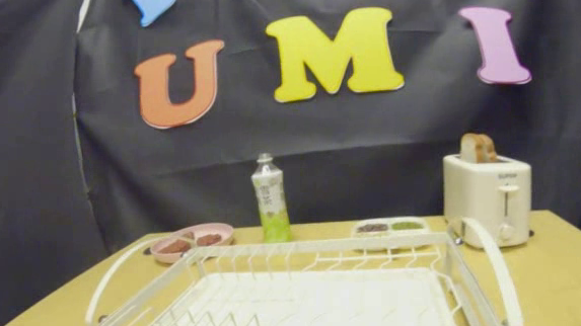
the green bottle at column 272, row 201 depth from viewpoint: 64 cm.
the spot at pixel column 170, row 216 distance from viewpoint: 94 cm.
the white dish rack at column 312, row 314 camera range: 35 cm.
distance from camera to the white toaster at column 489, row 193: 47 cm.
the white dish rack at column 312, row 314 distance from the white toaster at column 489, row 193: 37 cm.
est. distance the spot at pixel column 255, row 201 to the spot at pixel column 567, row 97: 99 cm.
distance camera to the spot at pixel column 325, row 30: 86 cm.
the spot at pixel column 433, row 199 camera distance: 80 cm.
